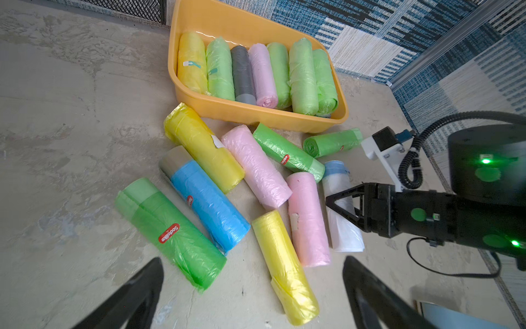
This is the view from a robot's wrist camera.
Still short of the pink roll at (307,226) after the jaws advance 0.11 meters straight ahead?
A: Yes B: No
=> A
How far do I shift left or right to line up with the pink roll at (307,226)?
A: right 0.080 meters B: left 0.080 meters
=> A
Which way should the end effector shift to line up with the bright green roll at (320,145), left or right?
A: right B: left
=> A
How far ahead of the fingertips is the bright green roll at (320,145), measured along the gripper's pointing direction?
A: 0.588 meters B: 0.267 meters C: 0.872 meters D: 0.396 meters
=> B
